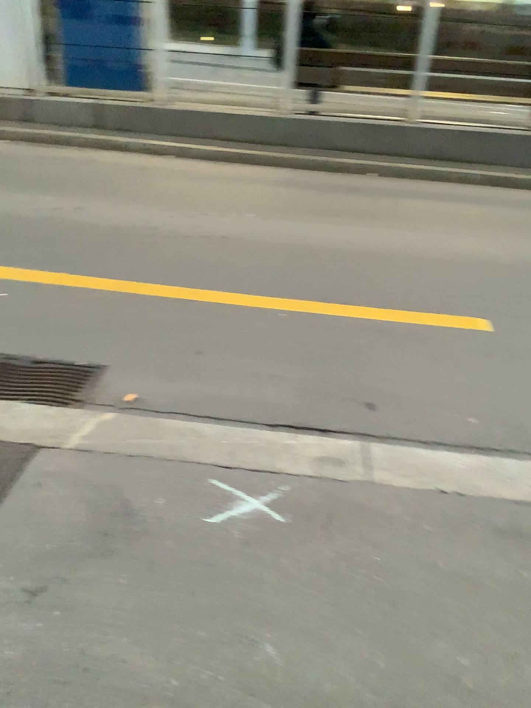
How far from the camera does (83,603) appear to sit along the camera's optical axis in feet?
5.02

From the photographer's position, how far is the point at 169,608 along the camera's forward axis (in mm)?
1532

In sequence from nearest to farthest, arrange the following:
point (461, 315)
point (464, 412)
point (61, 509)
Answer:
1. point (61, 509)
2. point (464, 412)
3. point (461, 315)

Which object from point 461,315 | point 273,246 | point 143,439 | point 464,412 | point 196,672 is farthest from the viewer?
point 273,246

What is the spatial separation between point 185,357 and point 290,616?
1.56 m

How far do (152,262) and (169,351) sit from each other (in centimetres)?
111

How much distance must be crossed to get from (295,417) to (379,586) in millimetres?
951

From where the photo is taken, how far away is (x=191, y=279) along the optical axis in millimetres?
3652

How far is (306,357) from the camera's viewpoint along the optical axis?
295 cm

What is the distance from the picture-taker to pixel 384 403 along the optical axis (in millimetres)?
2645

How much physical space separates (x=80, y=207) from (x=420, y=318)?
2.88m

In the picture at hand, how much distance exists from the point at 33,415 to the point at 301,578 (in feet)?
4.03

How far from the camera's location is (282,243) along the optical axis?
14.1 feet

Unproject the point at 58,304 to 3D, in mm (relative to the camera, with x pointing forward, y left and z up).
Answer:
(3285, 1156, 236)

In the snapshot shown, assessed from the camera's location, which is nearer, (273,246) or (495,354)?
(495,354)

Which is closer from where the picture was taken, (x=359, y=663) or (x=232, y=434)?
(x=359, y=663)

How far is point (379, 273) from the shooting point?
3953 mm

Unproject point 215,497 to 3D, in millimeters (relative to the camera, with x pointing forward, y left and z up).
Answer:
(1921, 160, -496)

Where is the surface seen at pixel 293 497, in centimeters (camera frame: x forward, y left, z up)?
(195, -10, -50)

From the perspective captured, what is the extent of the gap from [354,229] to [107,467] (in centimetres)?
325

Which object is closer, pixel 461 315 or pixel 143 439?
pixel 143 439

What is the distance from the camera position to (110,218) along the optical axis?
178 inches

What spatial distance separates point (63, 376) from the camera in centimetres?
266
